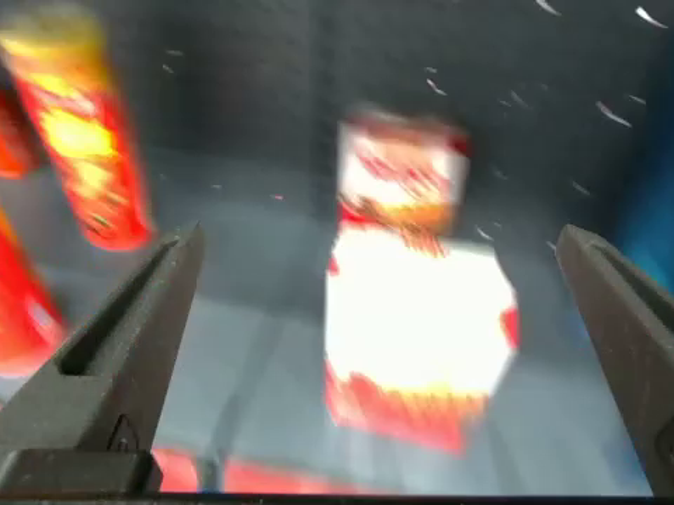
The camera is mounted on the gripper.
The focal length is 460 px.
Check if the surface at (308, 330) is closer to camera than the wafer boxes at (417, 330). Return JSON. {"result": false}
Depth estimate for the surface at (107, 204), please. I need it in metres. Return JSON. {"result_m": 0.447}
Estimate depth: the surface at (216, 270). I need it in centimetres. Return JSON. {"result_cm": 46.3}
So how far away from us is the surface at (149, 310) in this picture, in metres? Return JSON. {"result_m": 0.091}
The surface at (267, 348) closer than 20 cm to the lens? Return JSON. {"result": false}
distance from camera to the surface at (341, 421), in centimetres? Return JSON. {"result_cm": 35.2}
